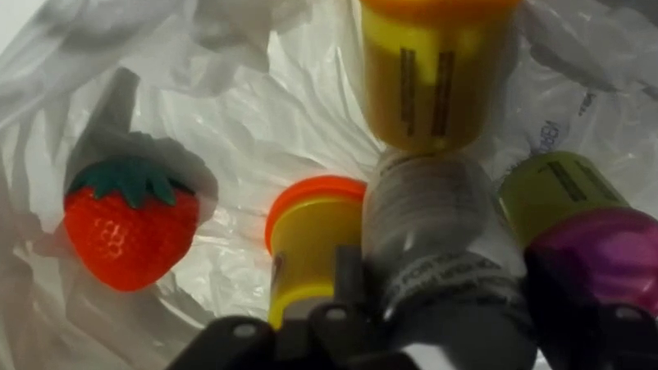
distance camera the spot at pixel (326, 134)
Report lengths in mm. Roughly is fine. Digits only. 217
i need the depth for the spot at pixel (47, 303)
Report lengths in mm. Roughly is fine. Digits only. 218
If you measured from the camera, would the spot at pixel (500, 11) or the spot at pixel (286, 61) be closer? spot at pixel (500, 11)
Give the depth of the spot at pixel (512, 198) relative to the camera. Report lengths in mm. Roughly is fine. Digits only. 214
